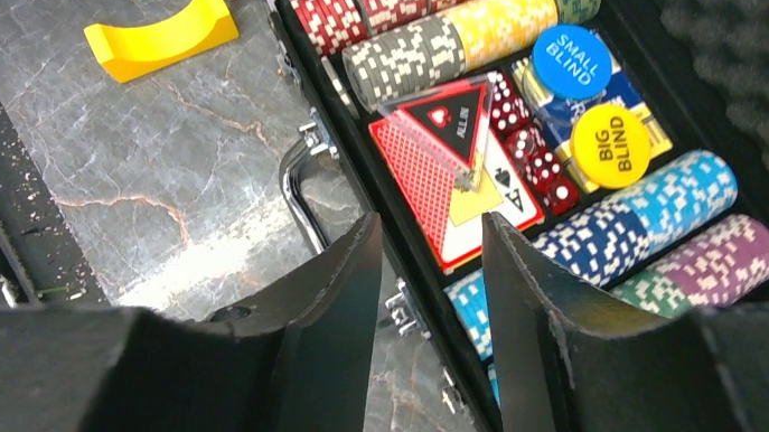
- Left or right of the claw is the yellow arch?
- From what I can see, left.
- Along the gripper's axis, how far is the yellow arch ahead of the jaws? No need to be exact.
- Close to 145 mm.
